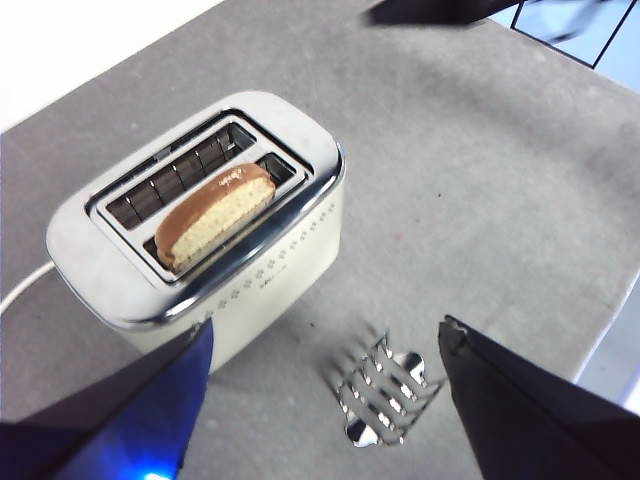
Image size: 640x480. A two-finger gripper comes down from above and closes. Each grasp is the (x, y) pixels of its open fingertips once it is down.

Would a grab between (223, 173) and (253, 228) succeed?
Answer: Yes

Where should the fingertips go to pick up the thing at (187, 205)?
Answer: [[197, 184], [244, 242]]

